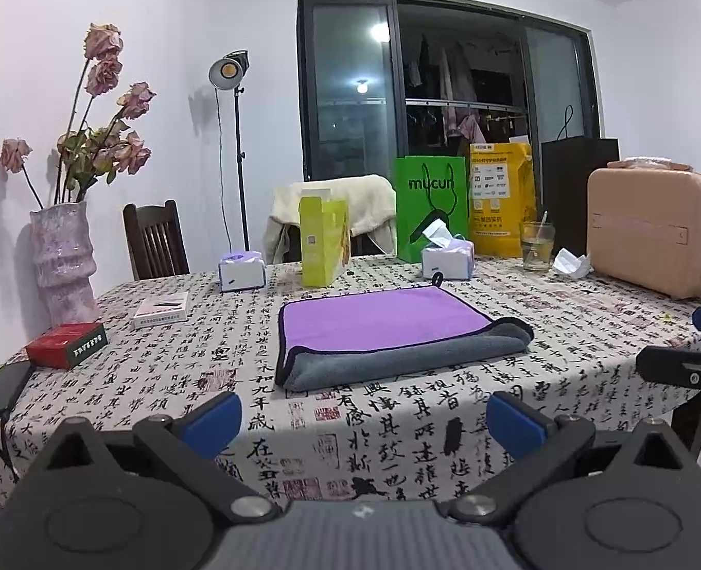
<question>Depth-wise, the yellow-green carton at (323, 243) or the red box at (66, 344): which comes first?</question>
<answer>That's the red box.</answer>
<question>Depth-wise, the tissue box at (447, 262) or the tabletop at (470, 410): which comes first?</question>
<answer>That's the tabletop.</answer>
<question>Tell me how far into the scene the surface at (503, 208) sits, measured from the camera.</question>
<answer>93.6 cm from the camera.</answer>
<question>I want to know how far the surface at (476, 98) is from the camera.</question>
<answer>It's roughly 330.9 cm from the lens.</answer>
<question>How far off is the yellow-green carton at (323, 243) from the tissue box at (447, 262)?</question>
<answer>roughly 24.7 cm</answer>
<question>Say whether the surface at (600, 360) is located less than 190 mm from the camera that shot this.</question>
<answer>no</answer>
